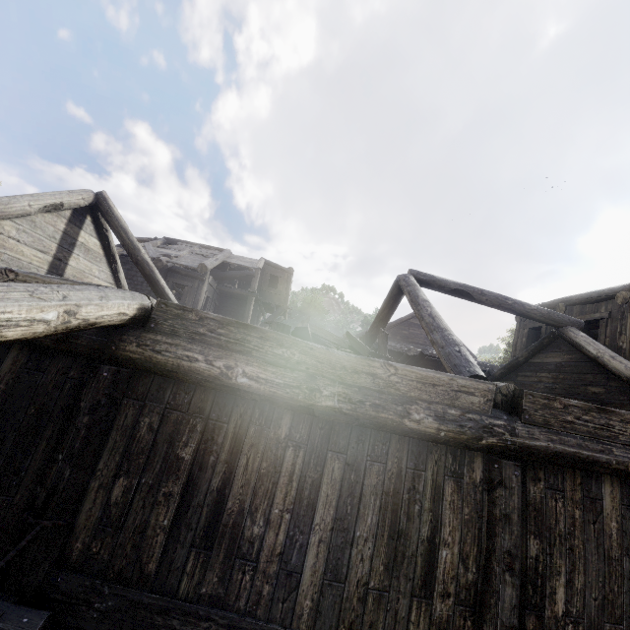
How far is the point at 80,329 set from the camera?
282 centimetres

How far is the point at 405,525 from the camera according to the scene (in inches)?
139

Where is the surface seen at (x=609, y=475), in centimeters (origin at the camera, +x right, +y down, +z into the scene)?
(361, 197, 386)

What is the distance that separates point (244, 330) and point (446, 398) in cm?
262

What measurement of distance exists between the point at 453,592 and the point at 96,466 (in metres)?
4.07

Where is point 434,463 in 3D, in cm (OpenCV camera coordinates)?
(142, 176, 374)

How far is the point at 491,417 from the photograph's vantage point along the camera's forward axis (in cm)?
387

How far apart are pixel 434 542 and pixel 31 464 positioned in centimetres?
441

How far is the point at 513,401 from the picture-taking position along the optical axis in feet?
13.6

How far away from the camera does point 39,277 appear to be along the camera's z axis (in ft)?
12.2

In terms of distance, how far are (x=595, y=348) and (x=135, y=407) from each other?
9867 millimetres

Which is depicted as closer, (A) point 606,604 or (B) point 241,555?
(B) point 241,555

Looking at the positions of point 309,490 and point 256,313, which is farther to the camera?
point 256,313

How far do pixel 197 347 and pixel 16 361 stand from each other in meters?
1.94

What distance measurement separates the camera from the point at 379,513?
3547 millimetres

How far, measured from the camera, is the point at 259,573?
3.30m

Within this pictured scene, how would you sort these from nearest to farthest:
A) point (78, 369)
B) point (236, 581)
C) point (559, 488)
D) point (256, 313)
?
point (236, 581) → point (78, 369) → point (559, 488) → point (256, 313)

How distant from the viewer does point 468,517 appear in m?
3.61

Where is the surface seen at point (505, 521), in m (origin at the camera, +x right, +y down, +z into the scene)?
(2.14, 2.31, 3.53)

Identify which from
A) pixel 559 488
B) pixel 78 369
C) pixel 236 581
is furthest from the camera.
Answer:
pixel 559 488

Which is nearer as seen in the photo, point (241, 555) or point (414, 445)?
point (241, 555)

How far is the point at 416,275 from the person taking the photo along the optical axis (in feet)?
30.1

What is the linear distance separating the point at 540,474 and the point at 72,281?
20.0 feet
